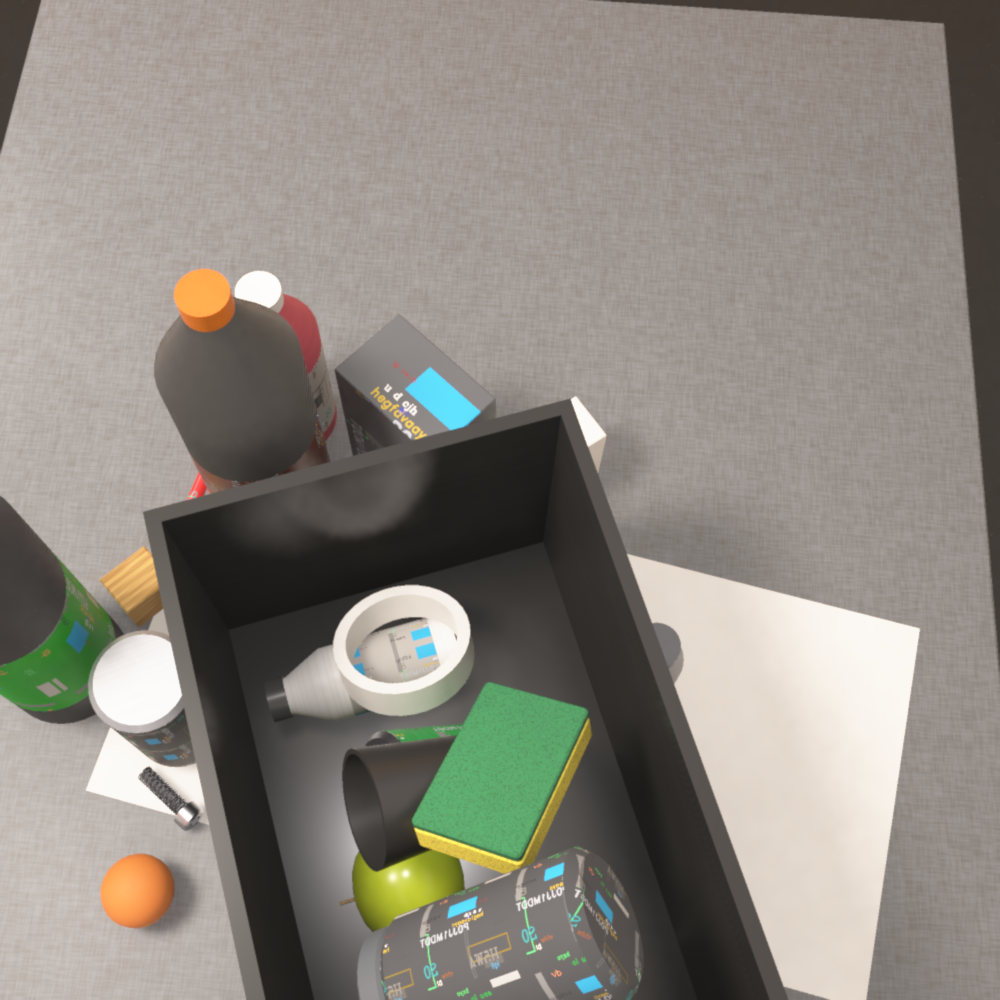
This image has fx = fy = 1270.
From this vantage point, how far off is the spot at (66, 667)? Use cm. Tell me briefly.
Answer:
Depth: 81.6 centimeters.
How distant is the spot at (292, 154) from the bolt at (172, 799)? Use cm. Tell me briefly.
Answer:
55.5 centimeters
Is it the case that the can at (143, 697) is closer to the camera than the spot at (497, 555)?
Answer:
Yep.
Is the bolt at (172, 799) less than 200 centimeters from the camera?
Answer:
Yep.
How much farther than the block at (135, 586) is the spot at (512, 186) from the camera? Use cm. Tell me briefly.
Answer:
by 18.2 centimeters
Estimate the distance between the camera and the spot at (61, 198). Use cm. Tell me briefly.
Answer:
Estimated at 107.5 centimeters.
